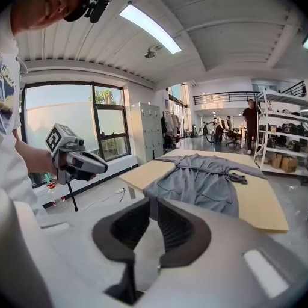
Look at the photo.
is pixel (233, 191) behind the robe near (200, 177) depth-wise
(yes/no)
No

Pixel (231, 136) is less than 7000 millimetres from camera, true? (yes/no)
Yes

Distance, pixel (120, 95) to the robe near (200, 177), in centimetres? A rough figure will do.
308 centimetres

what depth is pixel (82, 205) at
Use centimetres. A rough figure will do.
124 centimetres

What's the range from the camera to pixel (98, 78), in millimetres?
1679 millimetres

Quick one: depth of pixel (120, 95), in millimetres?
2470 millimetres

